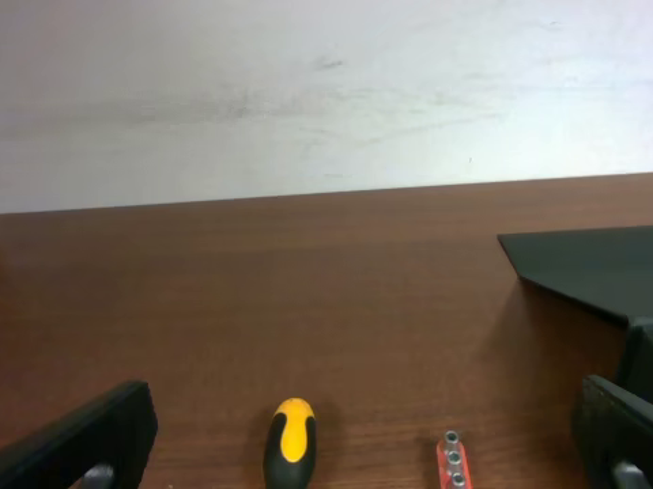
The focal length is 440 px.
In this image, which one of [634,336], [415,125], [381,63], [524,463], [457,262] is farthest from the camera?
[415,125]

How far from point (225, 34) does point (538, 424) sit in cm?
51.4

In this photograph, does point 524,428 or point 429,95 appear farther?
point 429,95

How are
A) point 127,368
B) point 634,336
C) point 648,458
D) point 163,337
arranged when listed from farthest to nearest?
point 163,337
point 127,368
point 634,336
point 648,458

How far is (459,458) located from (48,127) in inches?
24.31

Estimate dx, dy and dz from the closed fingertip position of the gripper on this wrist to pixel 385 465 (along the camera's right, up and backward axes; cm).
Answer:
(2.8, -9.9, -16.7)

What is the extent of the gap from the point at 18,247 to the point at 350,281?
41.4 centimetres

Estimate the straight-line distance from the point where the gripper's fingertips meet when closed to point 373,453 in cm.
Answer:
20.0

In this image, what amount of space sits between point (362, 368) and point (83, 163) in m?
0.493

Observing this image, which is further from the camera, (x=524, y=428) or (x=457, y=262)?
(x=457, y=262)

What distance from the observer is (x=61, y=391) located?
0.345 meters

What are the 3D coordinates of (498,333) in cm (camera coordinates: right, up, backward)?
(14.0, -7.3, -34.8)

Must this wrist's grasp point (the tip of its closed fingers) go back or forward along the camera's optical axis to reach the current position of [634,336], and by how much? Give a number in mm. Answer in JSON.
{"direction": "forward", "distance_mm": 134}

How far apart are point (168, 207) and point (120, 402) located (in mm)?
575

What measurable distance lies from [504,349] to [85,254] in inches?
18.29

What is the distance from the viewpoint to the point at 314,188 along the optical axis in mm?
621

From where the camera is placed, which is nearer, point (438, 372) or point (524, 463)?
point (524, 463)

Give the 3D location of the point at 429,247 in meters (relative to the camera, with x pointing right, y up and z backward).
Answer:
(0.112, -0.004, -0.472)

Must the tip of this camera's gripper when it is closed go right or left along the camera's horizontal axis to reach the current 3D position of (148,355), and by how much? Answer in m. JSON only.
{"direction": "left", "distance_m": 0.151}

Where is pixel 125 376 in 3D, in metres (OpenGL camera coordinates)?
(-0.153, -0.102, -0.352)

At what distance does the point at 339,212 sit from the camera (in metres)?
0.569

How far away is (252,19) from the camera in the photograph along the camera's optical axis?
522 millimetres

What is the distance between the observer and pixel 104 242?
55.4 centimetres

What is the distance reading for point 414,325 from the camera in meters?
0.367

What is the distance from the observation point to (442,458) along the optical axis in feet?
0.795

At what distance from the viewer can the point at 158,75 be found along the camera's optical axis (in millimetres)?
556

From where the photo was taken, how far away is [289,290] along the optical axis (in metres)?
0.431
